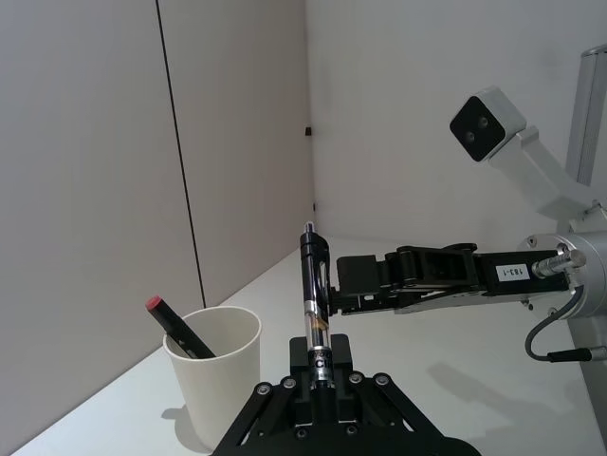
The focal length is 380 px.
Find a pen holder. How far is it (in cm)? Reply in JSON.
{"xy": [218, 384], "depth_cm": 31.6}
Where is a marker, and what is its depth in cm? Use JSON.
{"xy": [175, 328], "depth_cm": 33.6}
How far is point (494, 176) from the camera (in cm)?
70.0
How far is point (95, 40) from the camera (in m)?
0.394
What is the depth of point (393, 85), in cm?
72.5
